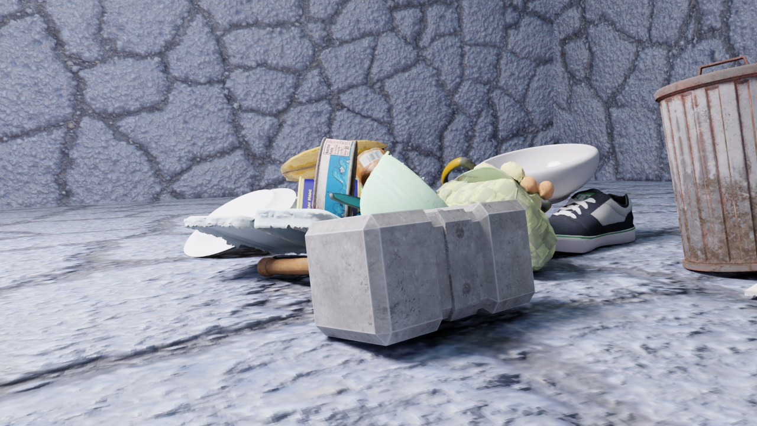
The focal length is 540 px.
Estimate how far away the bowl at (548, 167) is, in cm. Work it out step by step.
Edges: (484, 162), (597, 148)
Actual size: about 17.0 cm
Apparent size = sqrt((597 - 484)^2 + (162 - 148)^2) = 114 px
Depth = focal length * actual size / apparent size = 540 * 17.0 / 114 = 80.5 cm
